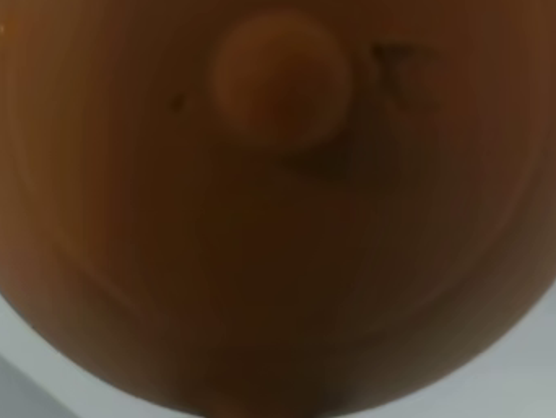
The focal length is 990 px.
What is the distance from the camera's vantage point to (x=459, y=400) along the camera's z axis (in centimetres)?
29.2

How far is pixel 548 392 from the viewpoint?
0.273 m

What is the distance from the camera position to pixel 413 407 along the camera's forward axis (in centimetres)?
30.3

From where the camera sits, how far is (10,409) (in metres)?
0.347

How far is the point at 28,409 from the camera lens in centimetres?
34.6

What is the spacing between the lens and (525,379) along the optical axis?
27.4 cm
